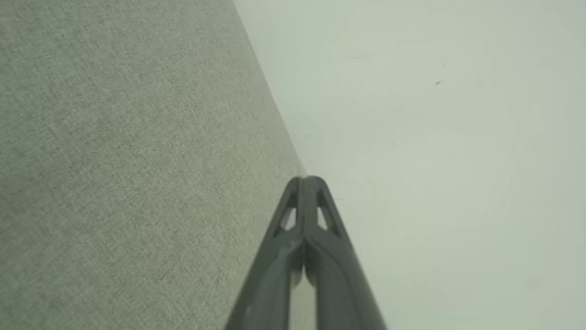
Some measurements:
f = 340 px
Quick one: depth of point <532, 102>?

20.6in.

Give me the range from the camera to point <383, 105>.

22.2in.

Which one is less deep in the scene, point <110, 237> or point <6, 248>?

Point <6, 248>.

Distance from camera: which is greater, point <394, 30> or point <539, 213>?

Point <539, 213>.

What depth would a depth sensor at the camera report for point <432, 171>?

24.0in.

